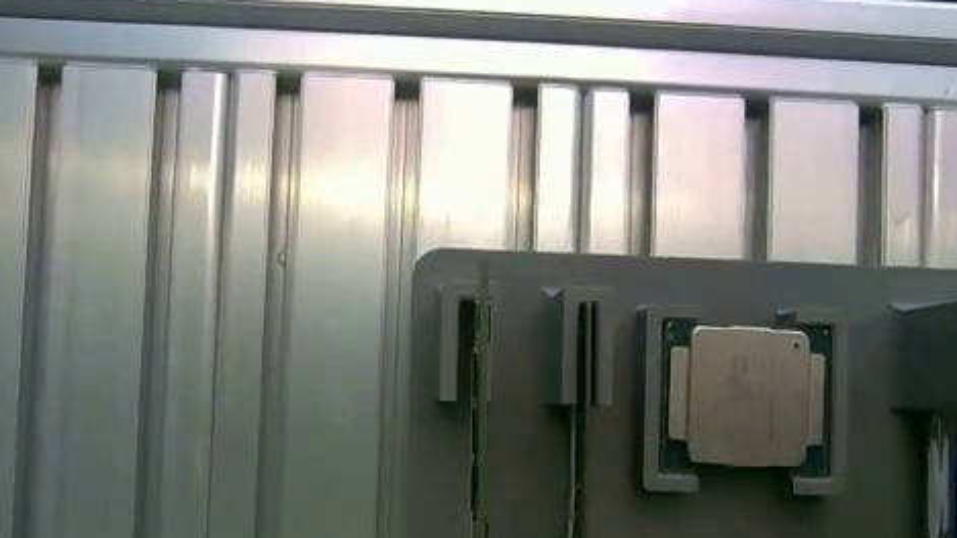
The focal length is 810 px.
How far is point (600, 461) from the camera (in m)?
0.26
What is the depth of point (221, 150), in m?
0.27
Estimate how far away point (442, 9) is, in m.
0.27
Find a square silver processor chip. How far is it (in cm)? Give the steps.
Pixel: (751, 410)
Edge pixels: (749, 466), (754, 327)
Apparent size = √((754 − 749)² + (466 − 327)²) = 139 px
True size ≈ 4.3 cm
Distance = focal length × true size ÷ apparent size = 810 × 4.3 ÷ 139 = 25.1 cm
